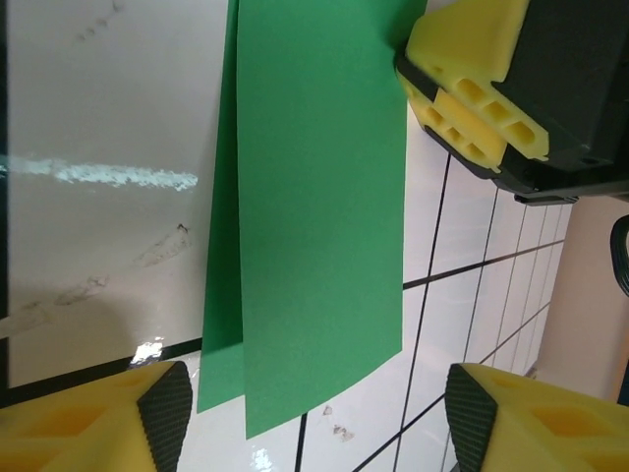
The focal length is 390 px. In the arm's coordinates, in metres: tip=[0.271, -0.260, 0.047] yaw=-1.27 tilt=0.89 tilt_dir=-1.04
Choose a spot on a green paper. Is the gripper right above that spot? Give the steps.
Green paper: at (321, 102)
Where the gripper would land: (220, 329)
Gap right in the picture ≈ 0.045 m
Gap up in the picture ≈ 0.065 m
Picture right, in the arm's axes = (cos(yaw), sin(yaw)) = (cos(-1.27), sin(-1.27)) = (0.296, -0.955)
Picture up, in the arm's axes = (-sin(yaw), cos(yaw)) = (0.955, 0.296)
Move = gap right · picture right + gap up · picture up = 0.045 · (0.296, -0.955) + 0.065 · (0.955, 0.296) = (0.075, -0.024) m
Goal = tip + move = (0.271, -0.260) + (0.075, -0.024) = (0.346, -0.284) m
Length of the move = √(0.075² + (-0.024)²) = 0.079 m
Lined up (within 0.02 m)? 0.079 ≥ 0.02, so no
